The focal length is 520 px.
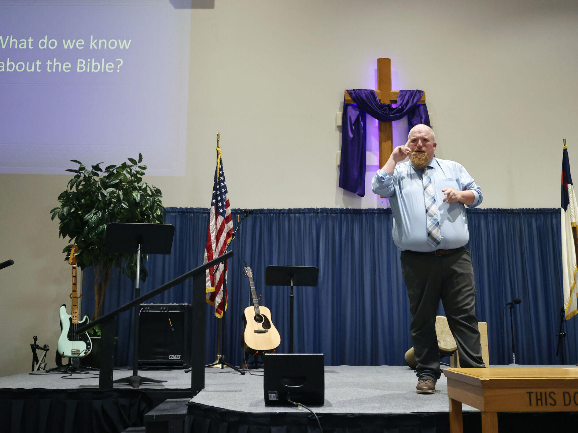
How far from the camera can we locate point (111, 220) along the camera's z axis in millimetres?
5259

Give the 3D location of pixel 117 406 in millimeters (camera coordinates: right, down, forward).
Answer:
(-1163, 1292, 3502)

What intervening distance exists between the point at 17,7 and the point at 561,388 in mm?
7070

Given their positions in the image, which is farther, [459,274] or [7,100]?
[7,100]

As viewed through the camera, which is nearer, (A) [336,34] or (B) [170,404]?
(B) [170,404]

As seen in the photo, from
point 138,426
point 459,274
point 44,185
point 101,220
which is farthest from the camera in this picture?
point 44,185

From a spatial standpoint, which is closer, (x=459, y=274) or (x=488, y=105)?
(x=459, y=274)

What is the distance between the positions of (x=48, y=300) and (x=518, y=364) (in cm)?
538

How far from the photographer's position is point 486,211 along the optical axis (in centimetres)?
613

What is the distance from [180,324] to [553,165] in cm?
479

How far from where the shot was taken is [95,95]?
6281mm

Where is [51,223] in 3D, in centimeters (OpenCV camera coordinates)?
(-282, 8, 612)

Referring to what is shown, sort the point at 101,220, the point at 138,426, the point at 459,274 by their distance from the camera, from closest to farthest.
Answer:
the point at 459,274 → the point at 138,426 → the point at 101,220

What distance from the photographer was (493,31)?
21.5ft

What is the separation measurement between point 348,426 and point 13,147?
212 inches

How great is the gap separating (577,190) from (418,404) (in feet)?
15.4

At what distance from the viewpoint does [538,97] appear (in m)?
6.44

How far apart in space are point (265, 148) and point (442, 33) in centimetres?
270

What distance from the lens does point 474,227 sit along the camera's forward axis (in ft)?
20.1

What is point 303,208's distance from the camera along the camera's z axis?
244 inches

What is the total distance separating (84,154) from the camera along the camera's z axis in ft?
20.3

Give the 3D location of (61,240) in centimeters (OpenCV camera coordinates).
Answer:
(-267, 28, 608)

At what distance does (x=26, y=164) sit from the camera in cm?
616
